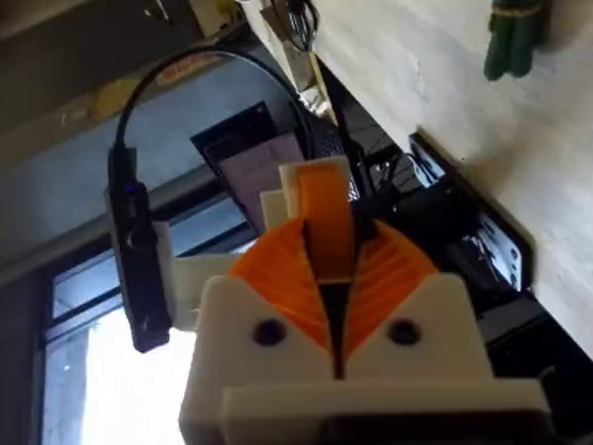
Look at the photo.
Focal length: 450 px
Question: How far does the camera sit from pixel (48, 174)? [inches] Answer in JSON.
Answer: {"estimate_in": 120.2}

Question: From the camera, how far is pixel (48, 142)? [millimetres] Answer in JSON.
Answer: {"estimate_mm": 2967}

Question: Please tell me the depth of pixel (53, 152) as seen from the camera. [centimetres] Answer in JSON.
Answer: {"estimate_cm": 295.4}

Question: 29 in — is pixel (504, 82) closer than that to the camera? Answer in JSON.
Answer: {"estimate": true}

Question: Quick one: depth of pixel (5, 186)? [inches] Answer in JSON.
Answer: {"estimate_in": 119.1}

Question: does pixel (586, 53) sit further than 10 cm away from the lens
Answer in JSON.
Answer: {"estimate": true}

